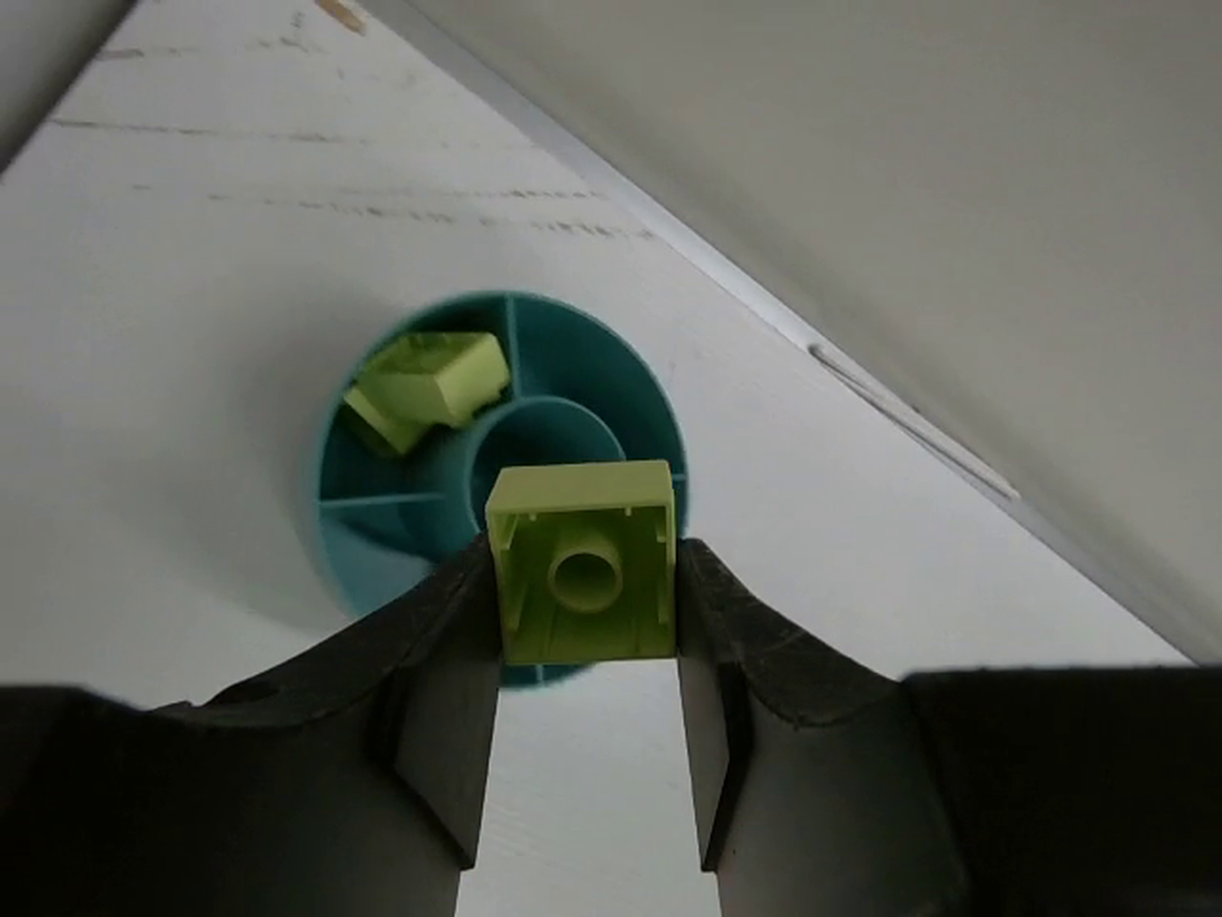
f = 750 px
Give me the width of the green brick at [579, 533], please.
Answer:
Roughly 3.1 cm.
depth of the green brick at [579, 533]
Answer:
13.1 cm or so.
